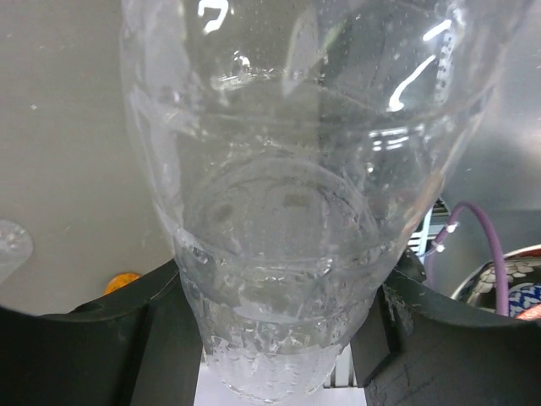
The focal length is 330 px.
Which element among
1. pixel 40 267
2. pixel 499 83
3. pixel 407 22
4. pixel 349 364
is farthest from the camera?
pixel 349 364

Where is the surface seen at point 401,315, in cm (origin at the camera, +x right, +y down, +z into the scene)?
(2.8, 2.5, 7.2)

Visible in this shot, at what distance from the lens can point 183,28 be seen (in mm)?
292

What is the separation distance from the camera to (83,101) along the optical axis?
0.33 meters

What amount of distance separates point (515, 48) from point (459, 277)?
0.27m

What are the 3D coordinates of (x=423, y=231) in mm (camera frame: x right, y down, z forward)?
(181, 34, 400)

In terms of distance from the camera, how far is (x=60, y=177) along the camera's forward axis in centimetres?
36.6

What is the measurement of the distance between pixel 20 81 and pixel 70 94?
4.6 centimetres

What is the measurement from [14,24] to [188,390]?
0.36 metres

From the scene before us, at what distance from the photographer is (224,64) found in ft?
0.99

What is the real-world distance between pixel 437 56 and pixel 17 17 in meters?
0.37

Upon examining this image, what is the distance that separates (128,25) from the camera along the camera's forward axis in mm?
297

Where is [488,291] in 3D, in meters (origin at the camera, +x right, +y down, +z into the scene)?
(0.260, 0.107, 0.398)

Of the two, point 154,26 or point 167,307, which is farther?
point 154,26

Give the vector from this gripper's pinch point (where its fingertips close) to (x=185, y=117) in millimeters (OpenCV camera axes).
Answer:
(-87, -102, 169)

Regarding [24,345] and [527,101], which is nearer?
[24,345]

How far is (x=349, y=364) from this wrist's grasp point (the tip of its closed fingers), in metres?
0.46

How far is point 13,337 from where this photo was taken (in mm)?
40

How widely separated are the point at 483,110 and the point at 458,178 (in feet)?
0.25

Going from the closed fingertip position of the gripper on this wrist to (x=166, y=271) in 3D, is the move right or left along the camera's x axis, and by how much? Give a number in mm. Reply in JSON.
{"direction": "left", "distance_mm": 35}

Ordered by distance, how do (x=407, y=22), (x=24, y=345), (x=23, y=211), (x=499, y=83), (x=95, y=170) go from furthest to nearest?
(x=23, y=211) → (x=95, y=170) → (x=499, y=83) → (x=407, y=22) → (x=24, y=345)

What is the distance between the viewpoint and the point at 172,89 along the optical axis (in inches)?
12.28

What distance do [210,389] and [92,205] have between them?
0.38 meters

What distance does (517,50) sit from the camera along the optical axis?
302 millimetres

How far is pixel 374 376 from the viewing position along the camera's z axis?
0.307 feet

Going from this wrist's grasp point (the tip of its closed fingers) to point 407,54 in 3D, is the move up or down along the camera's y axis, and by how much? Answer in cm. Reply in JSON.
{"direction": "up", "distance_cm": 15.1}
